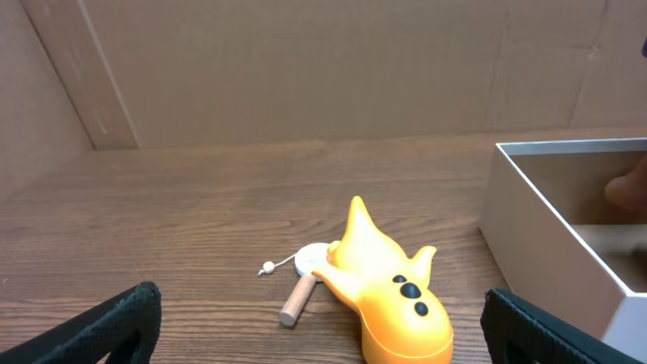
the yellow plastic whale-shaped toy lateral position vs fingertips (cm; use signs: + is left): -4.0
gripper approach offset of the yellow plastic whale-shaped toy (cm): 11.5
